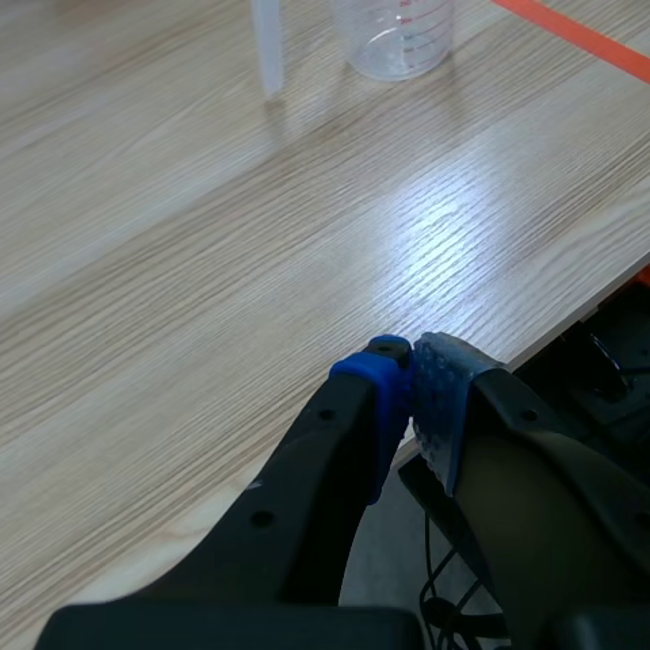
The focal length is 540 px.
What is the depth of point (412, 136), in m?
0.330
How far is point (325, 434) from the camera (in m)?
0.086
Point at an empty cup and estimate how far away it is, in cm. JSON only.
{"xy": [400, 30], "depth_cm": 32.1}
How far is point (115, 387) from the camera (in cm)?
27.0
